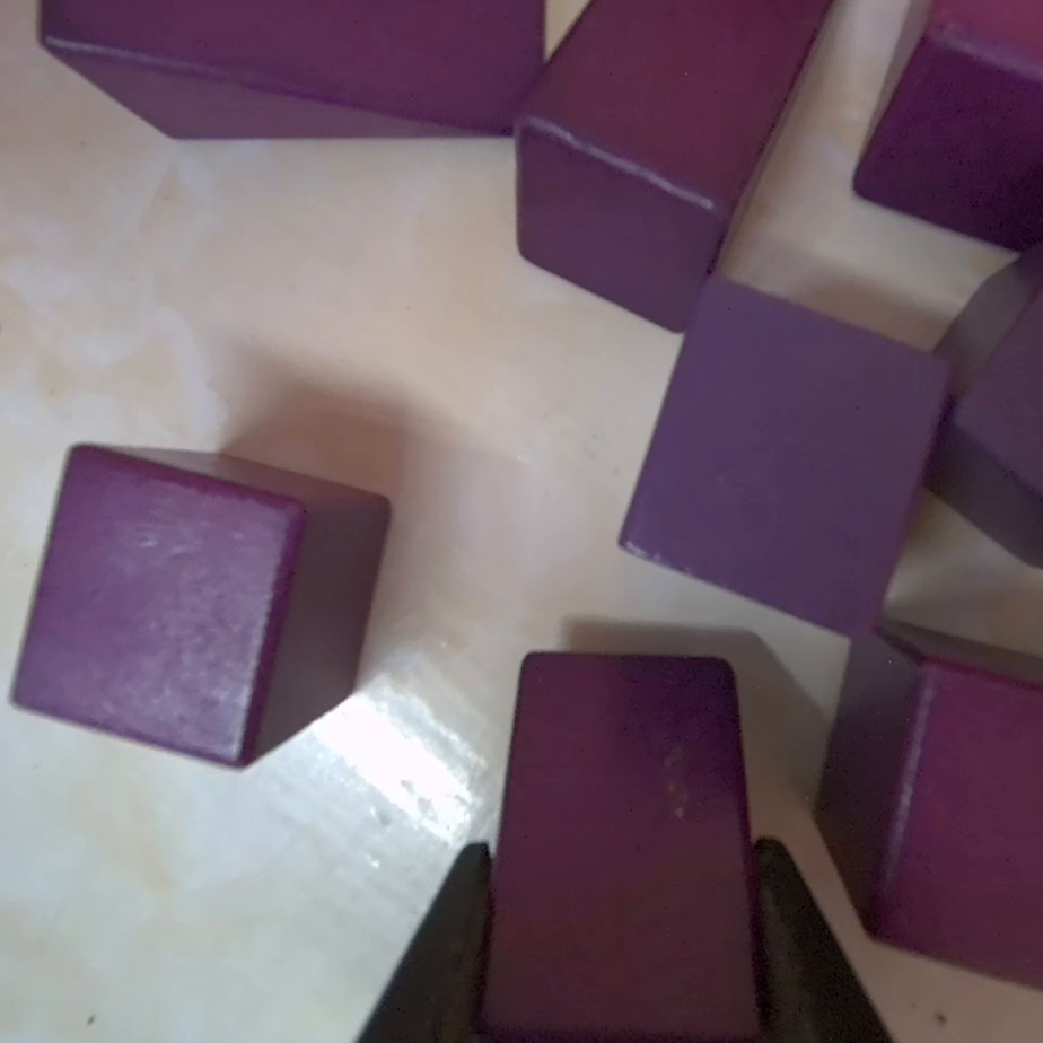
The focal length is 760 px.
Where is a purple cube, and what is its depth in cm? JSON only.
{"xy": [655, 110], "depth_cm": 9.6}
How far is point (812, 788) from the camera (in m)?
0.11
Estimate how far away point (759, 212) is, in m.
0.11
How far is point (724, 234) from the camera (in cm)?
9.4
